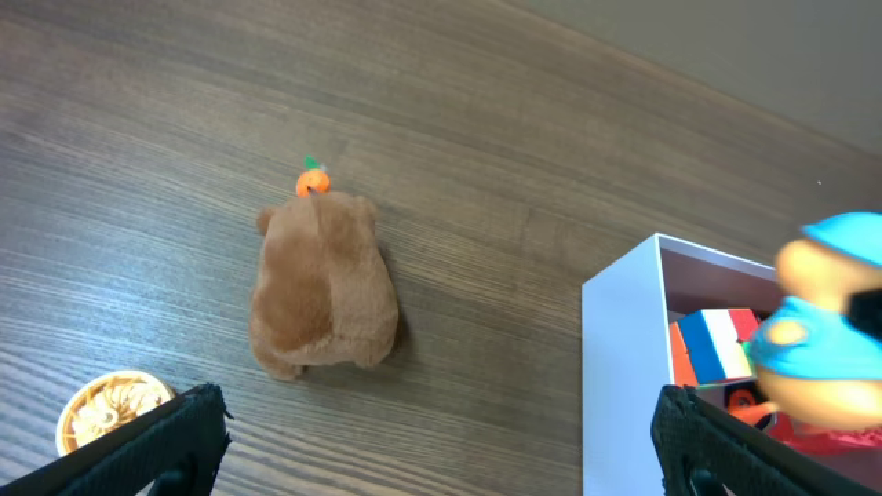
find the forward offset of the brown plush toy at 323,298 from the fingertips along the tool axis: 11.4 centimetres
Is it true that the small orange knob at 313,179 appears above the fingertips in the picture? Yes
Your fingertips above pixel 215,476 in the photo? Yes
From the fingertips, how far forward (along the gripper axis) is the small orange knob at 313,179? 20.4 centimetres
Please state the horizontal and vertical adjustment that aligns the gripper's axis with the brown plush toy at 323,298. Left 5.7 centimetres, then down 4.5 centimetres
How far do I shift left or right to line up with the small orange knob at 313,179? Left 8.2 centimetres
